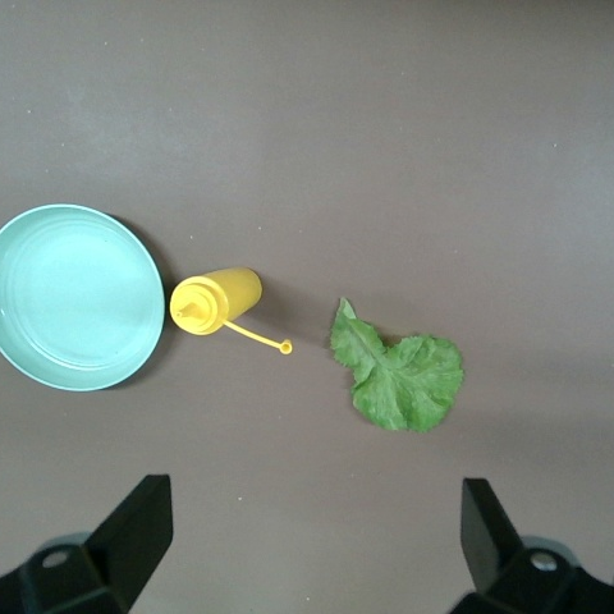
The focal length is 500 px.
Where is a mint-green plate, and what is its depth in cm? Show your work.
Position in the image: (70, 288)
Opposite edges: (2, 229), (139, 366)
Size in pixels = sqrt((139 - 2)**2 + (366 - 229)**2) = 194 px
Physical size ~ 19.9 cm
Distance from the camera = focal length * physical size / size in pixels = 500 * 19.9 / 194 = 51.3 cm
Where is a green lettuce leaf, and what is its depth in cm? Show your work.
Position in the image: (408, 380)
Opposite edges: (333, 351), (453, 399)
Size in pixels = sqrt((453 - 333)**2 + (399 - 351)**2) = 129 px
Physical size ~ 14.2 cm
Distance from the camera = focal length * physical size / size in pixels = 500 * 14.2 / 129 = 55.0 cm
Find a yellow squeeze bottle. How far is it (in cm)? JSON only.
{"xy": [212, 299], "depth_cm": 38.8}
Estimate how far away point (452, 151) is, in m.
0.51
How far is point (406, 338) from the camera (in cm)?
52.8
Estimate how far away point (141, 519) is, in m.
0.13
